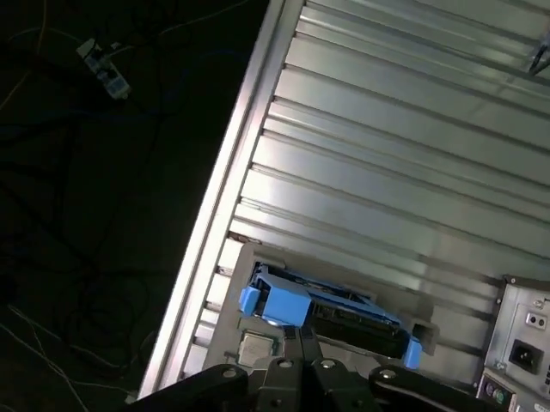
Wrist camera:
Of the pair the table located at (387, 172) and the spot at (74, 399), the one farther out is the spot at (74, 399).
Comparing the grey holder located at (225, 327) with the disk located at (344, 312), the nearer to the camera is the disk.
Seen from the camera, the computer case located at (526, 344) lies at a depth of 12.9 inches.
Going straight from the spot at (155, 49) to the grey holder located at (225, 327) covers 46.2 inches.
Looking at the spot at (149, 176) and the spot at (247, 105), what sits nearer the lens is the spot at (247, 105).
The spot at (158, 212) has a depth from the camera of 46.1 inches.
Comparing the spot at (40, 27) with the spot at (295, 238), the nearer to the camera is the spot at (295, 238).
